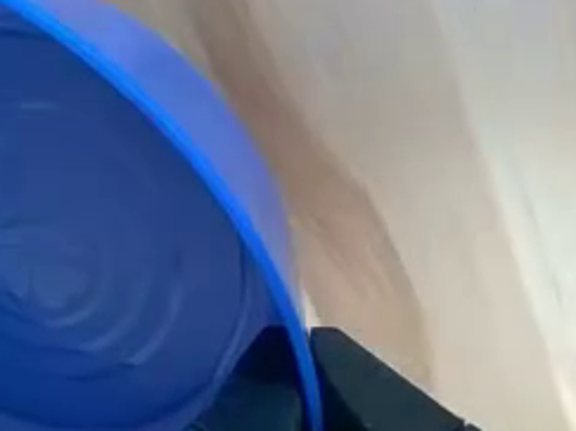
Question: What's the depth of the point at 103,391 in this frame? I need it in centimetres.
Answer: 14.4

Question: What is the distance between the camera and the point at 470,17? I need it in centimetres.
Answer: 13.7

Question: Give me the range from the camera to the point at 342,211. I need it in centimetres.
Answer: 15.7

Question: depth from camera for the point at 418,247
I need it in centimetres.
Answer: 15.6

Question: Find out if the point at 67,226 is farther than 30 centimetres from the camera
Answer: no

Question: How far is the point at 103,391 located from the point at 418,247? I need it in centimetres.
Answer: 6.8

